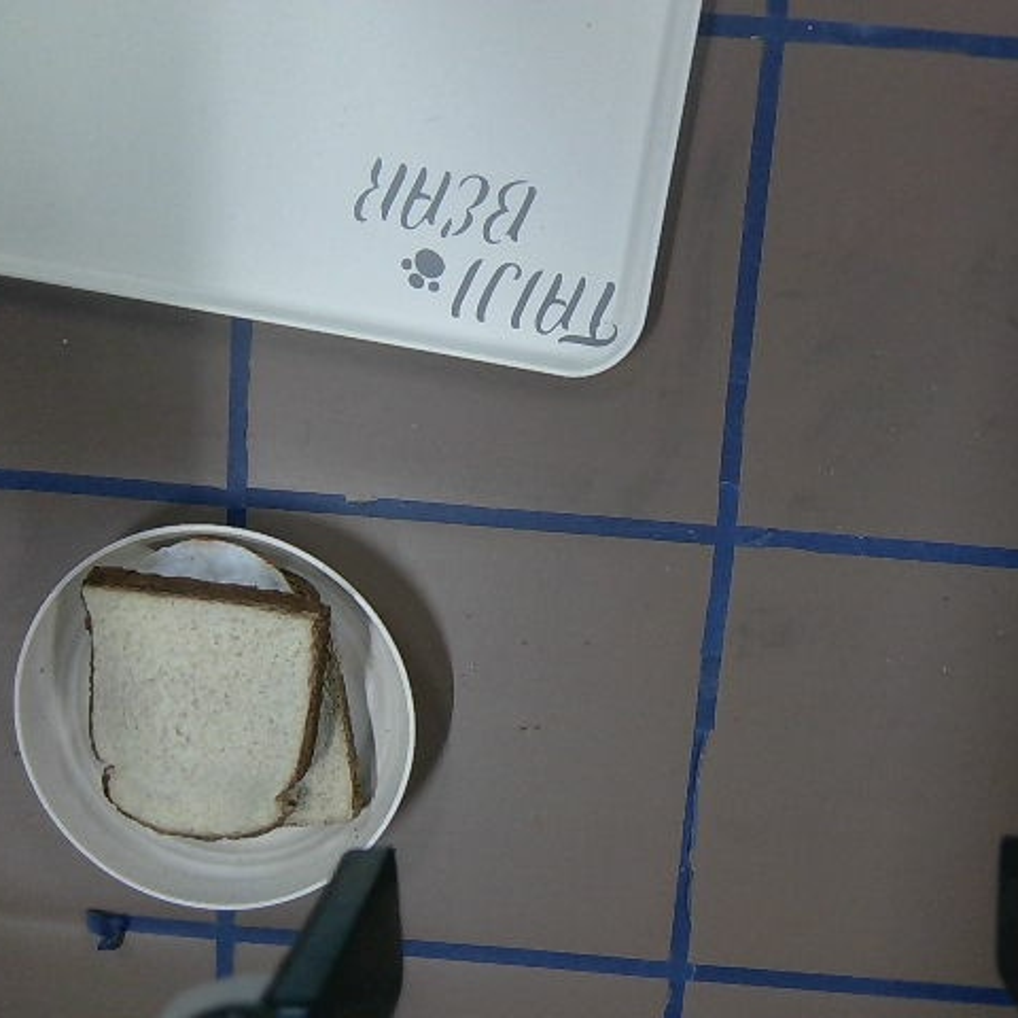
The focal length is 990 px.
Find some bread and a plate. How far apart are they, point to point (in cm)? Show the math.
Bread: at (206, 669), depth ≈ 46.2 cm
Plate: at (272, 868), depth ≈ 51.4 cm
Difference across the image ≈ 11.3 cm
Depth difference = 51.4 − 46.2 = 5.2 cm
Straight-line distance = √(difference across the image² + depth difference²) = √(11.3² + 5.2²) = 12.4 cm
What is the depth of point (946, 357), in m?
0.48
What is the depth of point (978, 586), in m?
0.49
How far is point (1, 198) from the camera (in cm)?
47.3
